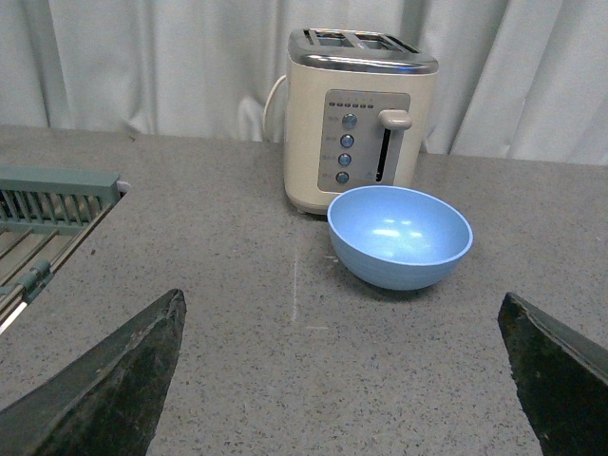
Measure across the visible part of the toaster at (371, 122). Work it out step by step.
Real span ~ 14.9 cm
Edges: (285, 119), (423, 125)
Span in the image = sqrt((423 - 285)**2 + (125 - 119)**2) = 138 px
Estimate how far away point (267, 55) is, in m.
0.602
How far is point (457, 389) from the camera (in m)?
0.277
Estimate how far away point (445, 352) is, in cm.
30.4
